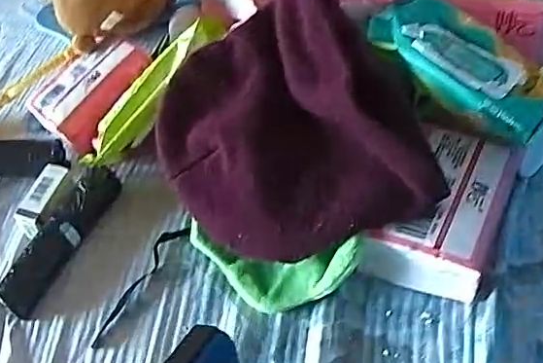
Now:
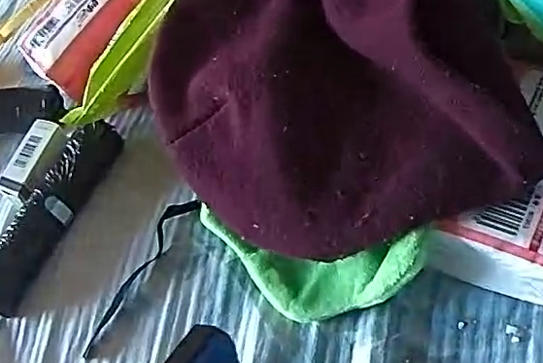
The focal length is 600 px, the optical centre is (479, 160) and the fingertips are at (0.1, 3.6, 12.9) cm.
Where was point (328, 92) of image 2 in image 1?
[291, 141]
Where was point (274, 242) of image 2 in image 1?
[253, 249]
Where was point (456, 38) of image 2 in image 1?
[382, 104]
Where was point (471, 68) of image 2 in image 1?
[393, 125]
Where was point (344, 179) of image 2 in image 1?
[304, 201]
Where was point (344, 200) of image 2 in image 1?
[304, 216]
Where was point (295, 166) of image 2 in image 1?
[269, 193]
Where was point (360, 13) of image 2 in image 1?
[314, 85]
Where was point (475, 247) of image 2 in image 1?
[395, 249]
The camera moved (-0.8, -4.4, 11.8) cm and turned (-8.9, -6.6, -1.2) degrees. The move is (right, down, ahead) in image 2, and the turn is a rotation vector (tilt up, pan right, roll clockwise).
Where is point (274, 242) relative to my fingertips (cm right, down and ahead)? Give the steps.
Same point in image 1: (253, 249)
Lens distortion: large, but it has little effect on this depth
Without the rotation = (253, 249) rotated by (8.9, 6.6, 1.2) degrees = (330, 150)
Shift in y = 150 - 242 = -92 px
Pixels from centre = 150 - 160 = -10 px
Depth = (focal length × move down - pixels from centre × move ahead) / shift = (600 × (-4.4) - (-10) × 11.8) / (-92) = (-2640 - (-118)) / (-92) = -2522 / (-92) = 27.4 cm
Right of the camera ≈ -9.9 cm
Down from the camera ≈ 3.9 cm
Offset = (right, down, depth) - fingertips = (-9.9, 3.9, 27.4) - (0.1, 3.6, 12.9) = (-10.0, 0.3, 14.5) cm
Between the fingers? no
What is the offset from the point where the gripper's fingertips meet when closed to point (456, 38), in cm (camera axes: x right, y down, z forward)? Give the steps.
Same point in image 1: (382, 104)
Lens distortion: small
Without the rotation = (382, 104) rotated by (8.9, 6.6, 1.2) degrees = (453, 8)
Shift in y = 8 - 38 = -30 px
Pixels from centre = 8 - 160 = -152 px
Depth = (focal length × move down - pixels from centre × move ahead) / shift = (600 × (-4.4) - (-152) × 11.8) / (-30) = (-2640 - (-1793.6)) / (-30) = -846.4 / (-30) = 28.2 cm
Right of the camera = (x - centre x) × depth / focal length = (456 - 479) × 28.2 / 600 = -1.1 cm
Down from the camera = (y - centre y) × depth / focal length = (38 - 160) × 28.2 / 600 = -5.7 cm
Offset = (right, down, depth) - fingertips = (-1.1, -5.7, 28.2) - (0.1, 3.6, 12.9) = (-1.2, -9.3, 15.3) cm
Between the fingers? no
